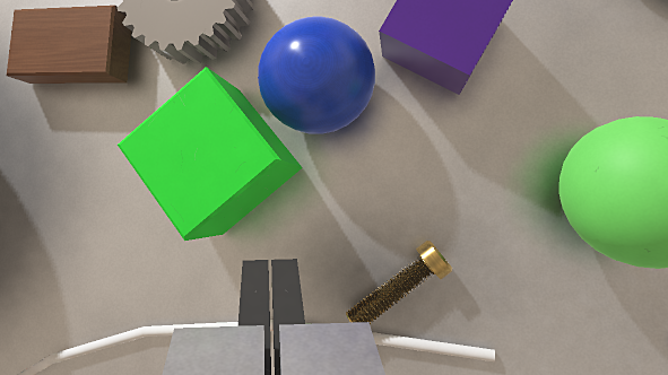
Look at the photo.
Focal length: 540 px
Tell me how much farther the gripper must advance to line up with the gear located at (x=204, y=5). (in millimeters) 81
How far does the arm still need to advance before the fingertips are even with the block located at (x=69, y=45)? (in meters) 0.093
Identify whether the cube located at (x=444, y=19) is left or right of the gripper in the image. right
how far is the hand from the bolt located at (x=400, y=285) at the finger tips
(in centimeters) 6.0
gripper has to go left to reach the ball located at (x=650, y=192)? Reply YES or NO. NO
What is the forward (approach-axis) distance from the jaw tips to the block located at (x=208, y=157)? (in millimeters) 39
